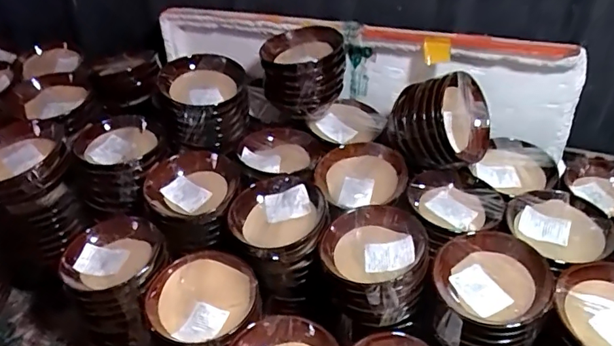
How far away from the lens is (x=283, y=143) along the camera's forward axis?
0.859m

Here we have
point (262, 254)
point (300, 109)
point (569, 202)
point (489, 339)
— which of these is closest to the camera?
point (489, 339)

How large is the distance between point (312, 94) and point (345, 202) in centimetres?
19.2

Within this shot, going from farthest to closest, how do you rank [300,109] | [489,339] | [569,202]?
1. [300,109]
2. [569,202]
3. [489,339]

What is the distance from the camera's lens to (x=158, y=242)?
28.51 inches

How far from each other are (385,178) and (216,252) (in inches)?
11.85

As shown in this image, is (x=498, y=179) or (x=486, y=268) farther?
(x=498, y=179)

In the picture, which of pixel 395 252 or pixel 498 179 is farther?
pixel 498 179

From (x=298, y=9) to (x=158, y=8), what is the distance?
312mm

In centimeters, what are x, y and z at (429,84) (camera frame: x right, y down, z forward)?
(19.7, -14.3, 80.2)

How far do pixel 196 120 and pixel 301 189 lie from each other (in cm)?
19.5

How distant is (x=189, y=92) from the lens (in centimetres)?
81.1

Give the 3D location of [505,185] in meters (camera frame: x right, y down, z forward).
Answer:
(0.341, 0.021, 0.854)

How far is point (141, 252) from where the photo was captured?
28.78 inches

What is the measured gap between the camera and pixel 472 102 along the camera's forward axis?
80.3 cm

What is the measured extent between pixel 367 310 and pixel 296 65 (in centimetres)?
39.5

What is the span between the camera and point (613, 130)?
0.940 meters

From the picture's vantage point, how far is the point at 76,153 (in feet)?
2.552

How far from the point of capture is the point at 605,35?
81.0cm

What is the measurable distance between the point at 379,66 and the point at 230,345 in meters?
0.560

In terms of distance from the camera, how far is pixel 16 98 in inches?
34.05

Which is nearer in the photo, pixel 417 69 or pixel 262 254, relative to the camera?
pixel 262 254

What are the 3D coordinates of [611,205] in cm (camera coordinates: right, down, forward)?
(47.1, 5.0, 76.7)
